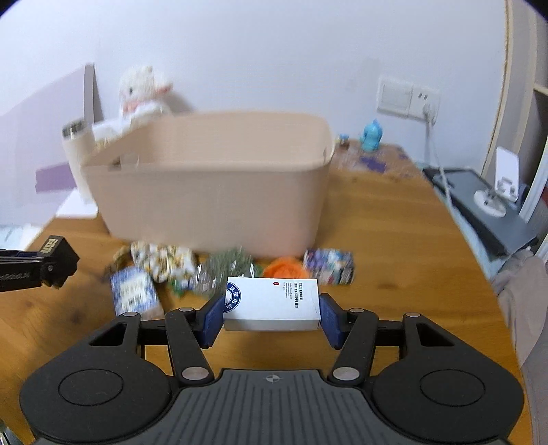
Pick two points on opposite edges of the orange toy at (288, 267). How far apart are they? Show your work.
Actual span ≈ 4.0 cm
Endpoints: (265, 267), (306, 268)
Apparent span = sqrt((306 - 265)^2 + (268 - 267)^2) = 41 px
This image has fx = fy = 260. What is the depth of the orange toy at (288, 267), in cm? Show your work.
Distance from the camera = focal length * actual span / apparent span = 260 * 4.0 / 41 = 25.4 cm
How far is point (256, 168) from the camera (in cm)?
19.3
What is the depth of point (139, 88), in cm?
45.3
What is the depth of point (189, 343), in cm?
7.1
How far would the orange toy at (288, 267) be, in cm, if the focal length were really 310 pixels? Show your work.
Distance from the camera = focal length * actual span / apparent span = 310 * 4.0 / 41 = 30.2 cm
